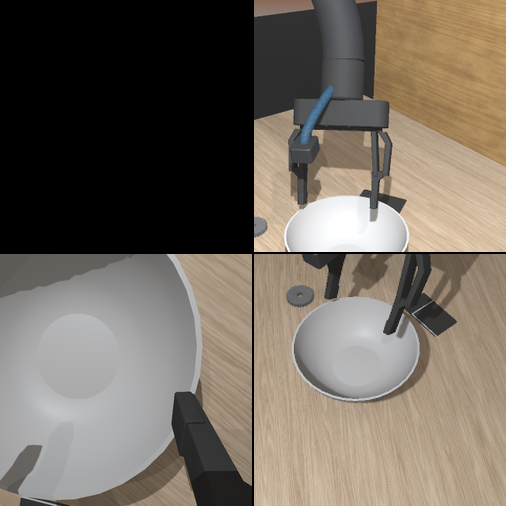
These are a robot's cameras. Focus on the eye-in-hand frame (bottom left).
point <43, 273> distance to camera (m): 0.15
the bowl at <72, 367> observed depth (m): 0.17
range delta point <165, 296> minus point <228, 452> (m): -0.04
